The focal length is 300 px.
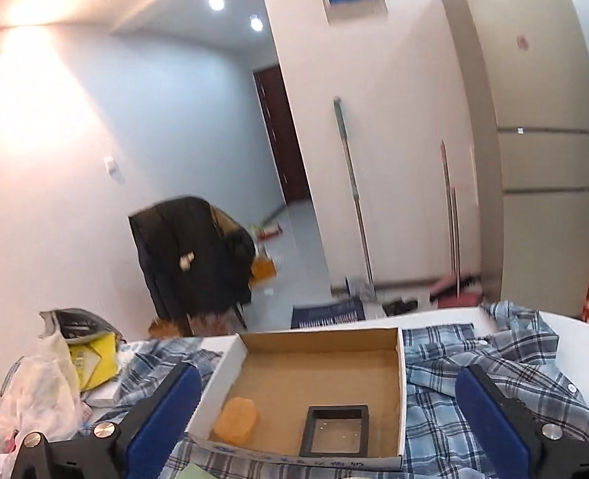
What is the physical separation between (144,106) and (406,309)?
246.9 centimetres

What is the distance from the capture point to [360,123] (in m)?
1.51

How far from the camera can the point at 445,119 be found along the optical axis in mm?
1356

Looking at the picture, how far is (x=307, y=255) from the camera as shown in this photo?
2.71 meters

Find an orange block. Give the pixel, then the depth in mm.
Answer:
(236, 419), 311 mm

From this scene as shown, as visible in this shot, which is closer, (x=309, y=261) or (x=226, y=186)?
(x=309, y=261)

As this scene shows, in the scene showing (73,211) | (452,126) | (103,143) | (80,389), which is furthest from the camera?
(103,143)

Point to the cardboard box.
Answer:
(397,393)

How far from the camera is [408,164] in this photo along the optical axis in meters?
1.51

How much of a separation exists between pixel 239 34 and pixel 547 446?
399.5 centimetres

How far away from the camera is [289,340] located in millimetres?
415

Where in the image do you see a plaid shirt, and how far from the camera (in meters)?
(431, 425), 0.250 meters

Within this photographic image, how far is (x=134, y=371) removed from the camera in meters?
0.44

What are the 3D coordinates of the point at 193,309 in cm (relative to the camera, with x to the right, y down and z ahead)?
(-56.8, 37.2, 159.5)

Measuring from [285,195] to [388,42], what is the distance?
3.43m

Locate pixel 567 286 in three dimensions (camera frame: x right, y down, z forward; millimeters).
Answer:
(1273, 174, 984)

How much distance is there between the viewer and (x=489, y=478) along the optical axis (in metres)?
0.16

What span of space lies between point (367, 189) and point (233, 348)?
1383mm

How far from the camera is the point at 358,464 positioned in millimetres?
220

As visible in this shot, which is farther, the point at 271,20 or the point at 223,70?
the point at 223,70
